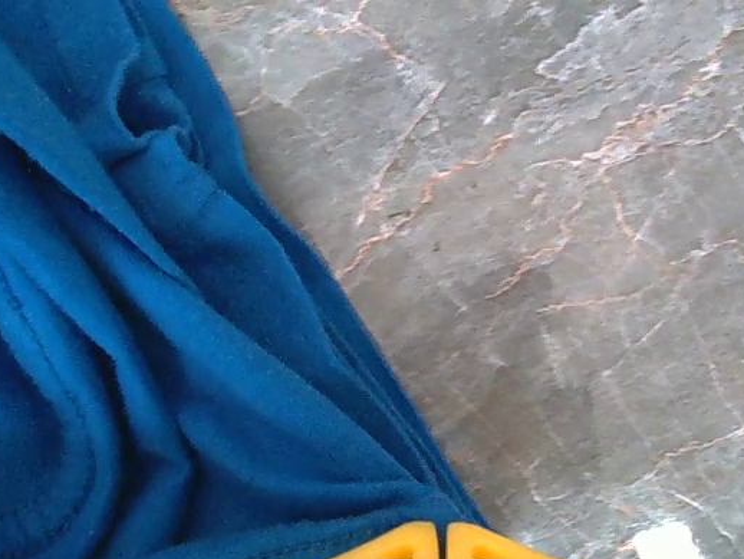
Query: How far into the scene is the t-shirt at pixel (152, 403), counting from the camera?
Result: 119 millimetres
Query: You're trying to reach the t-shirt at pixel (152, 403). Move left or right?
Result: left
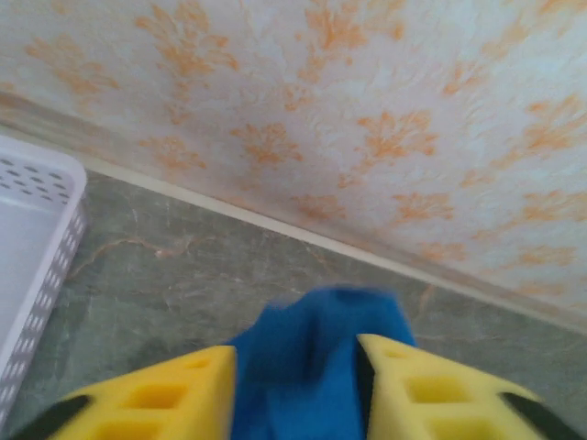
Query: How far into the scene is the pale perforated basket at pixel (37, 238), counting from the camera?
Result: 281 millimetres
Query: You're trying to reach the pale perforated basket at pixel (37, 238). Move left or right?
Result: left
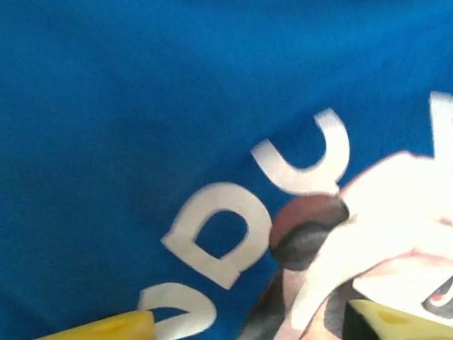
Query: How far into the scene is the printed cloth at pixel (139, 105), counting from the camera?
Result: 96 millimetres
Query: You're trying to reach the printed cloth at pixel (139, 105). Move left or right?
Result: left
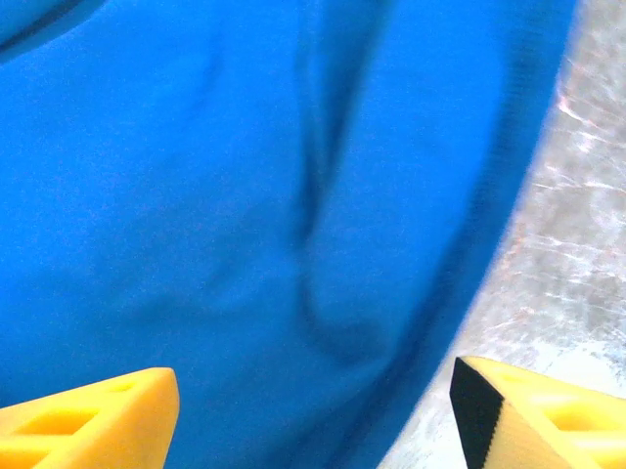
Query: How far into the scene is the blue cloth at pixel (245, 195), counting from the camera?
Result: 199 millimetres
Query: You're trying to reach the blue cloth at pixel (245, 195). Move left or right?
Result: left
